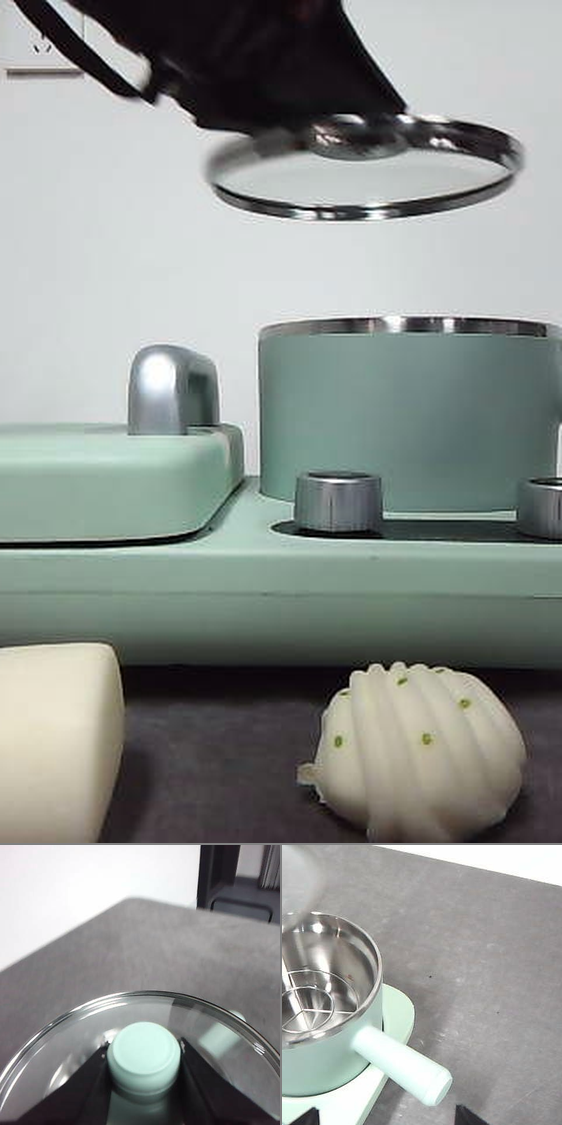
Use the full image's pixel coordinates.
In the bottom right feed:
The gap from the gripper tips to the steamer @ [310, 1066] is around 17.5 cm.
